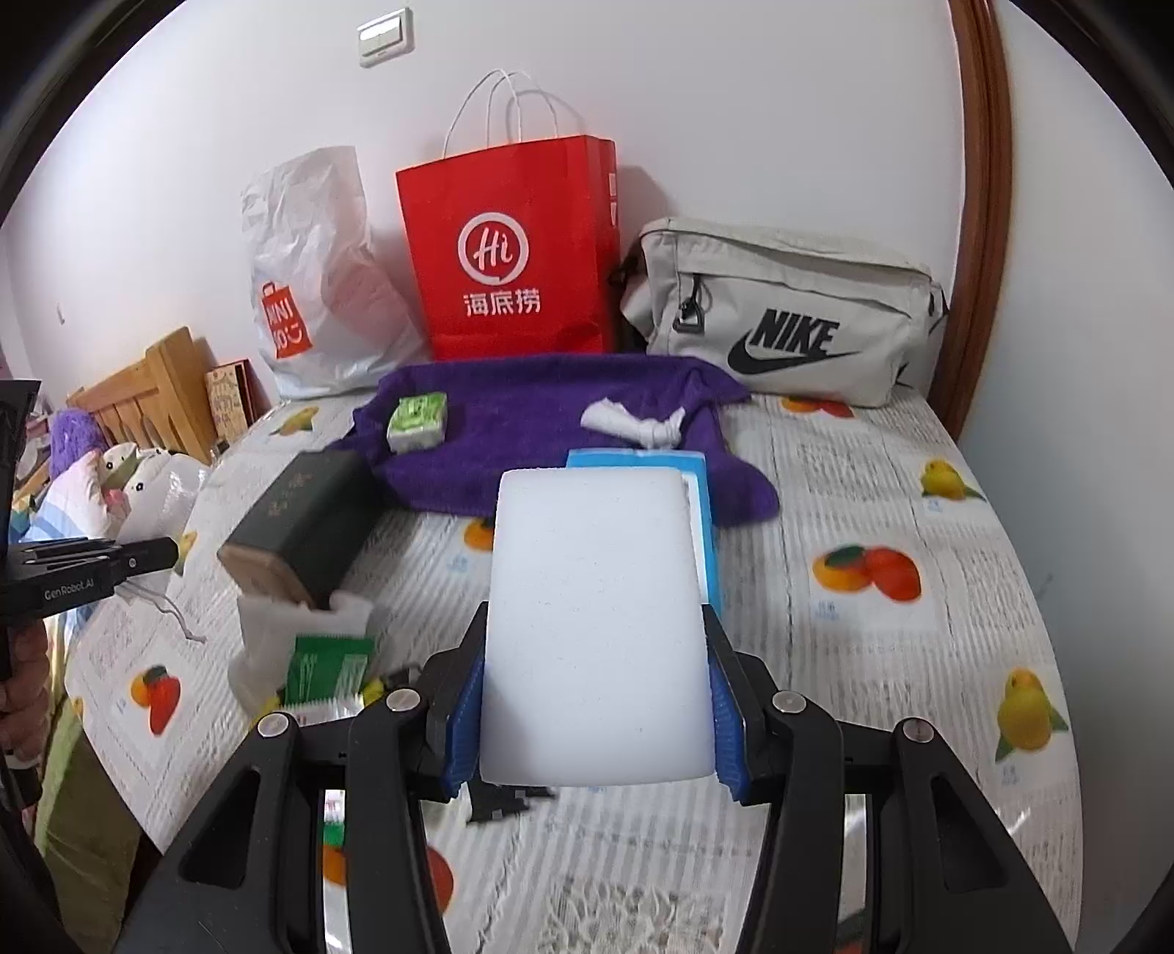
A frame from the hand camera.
Input: What's the range from the camera to the white sponge block at <596, 624> (cm)?
Output: 10.2 centimetres
Input: What gripper opening do I need for the white sponge block at <596, 624> (cm)?
Output: 5.1 centimetres
